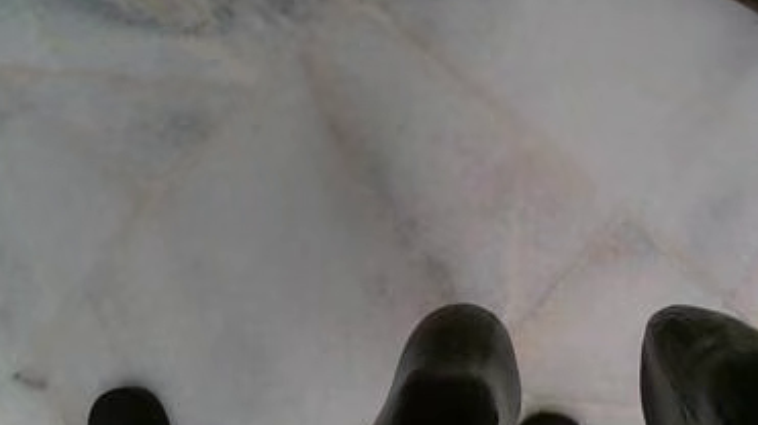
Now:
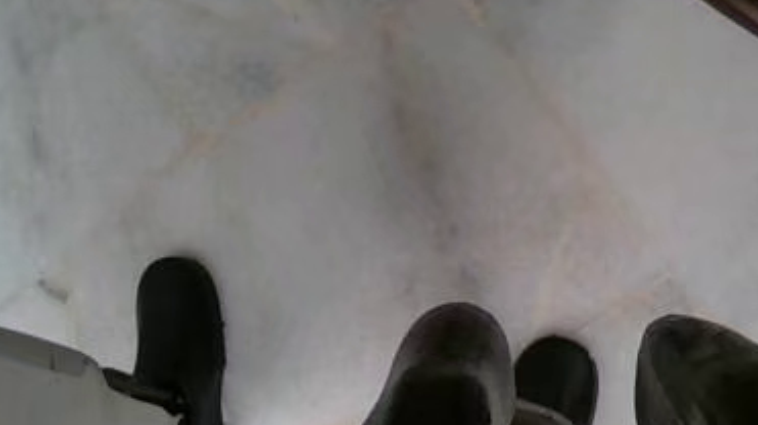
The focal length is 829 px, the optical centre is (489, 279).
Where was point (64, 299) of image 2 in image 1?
[43, 387]
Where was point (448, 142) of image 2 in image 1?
[387, 142]
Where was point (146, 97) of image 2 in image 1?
[84, 170]
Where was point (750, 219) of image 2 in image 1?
[685, 145]
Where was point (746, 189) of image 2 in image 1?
[674, 118]
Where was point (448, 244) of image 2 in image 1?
[410, 237]
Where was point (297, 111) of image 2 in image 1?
[235, 148]
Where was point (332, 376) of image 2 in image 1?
[327, 393]
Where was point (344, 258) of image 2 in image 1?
[313, 276]
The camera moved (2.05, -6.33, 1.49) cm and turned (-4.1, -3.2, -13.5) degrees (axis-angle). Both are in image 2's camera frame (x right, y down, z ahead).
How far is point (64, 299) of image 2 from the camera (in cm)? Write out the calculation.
Match in image 1: (43, 387)
Lens distortion: small
Corrected for the turn = (43, 387) rotated by (4.1, 3.2, 13.5) degrees = (96, 227)
Disparity in y = 227 - 299 = -72 px
Pixels from centre = 227 - 279 = -52 px
Depth = (focal length * move down - pixels from centre * move ahead) / disparity = (829 * (-6.33) - (-52) * 1.49) / (-72) = (-5247.57 - (-77.48)) / (-72) = -5170.09 / (-72) = 71.8 cm
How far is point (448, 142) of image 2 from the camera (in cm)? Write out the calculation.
Match in image 1: (387, 142)
Lens distortion: small
Corrected for the turn = (387, 142) rotated by (4.1, 3.2, 13.5) degrees = (474, 67)
Disparity in y = 67 - 142 = -75 px
Pixels from centre = 67 - 279 = -212 px
Depth = (focal length * move down - pixels from centre * move ahead) / disparity = (829 * (-6.33) - (-212) * 1.49) / (-75) = (-5247.57 - (-315.88)) / (-75) = -4931.69 / (-75) = 65.8 cm
